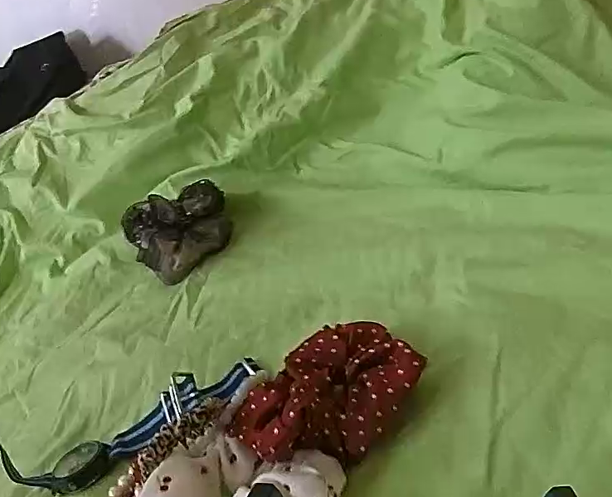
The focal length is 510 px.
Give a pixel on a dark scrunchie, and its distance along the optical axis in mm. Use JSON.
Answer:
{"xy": [181, 233], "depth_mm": 420}

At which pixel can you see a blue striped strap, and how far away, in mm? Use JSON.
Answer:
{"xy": [85, 457], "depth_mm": 272}

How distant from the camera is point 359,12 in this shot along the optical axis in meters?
0.487

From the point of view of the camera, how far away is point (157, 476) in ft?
0.640

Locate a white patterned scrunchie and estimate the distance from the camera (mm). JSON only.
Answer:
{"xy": [206, 494], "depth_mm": 192}

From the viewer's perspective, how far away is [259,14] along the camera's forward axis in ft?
1.714

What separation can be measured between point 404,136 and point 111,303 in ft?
0.977

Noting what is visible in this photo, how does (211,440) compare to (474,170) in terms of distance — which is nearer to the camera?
(211,440)

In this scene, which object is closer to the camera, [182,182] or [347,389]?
[347,389]

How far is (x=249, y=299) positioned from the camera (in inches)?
13.97

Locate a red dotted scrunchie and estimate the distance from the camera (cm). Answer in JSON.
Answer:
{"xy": [351, 399], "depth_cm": 21.8}

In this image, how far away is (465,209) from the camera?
34.7 cm

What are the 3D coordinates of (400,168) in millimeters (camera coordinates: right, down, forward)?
(77, -68, 424)

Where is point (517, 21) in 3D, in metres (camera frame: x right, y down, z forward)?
(0.167, -0.204, 0.383)

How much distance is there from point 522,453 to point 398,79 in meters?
0.381

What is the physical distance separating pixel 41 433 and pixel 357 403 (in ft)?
0.829

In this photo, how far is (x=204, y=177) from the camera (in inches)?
19.72

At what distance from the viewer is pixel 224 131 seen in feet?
1.672

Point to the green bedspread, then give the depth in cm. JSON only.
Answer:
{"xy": [587, 254], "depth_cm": 26.3}

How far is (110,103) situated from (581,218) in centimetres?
49.4

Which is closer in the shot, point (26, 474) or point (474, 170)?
point (26, 474)

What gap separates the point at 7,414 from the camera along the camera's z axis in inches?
14.29
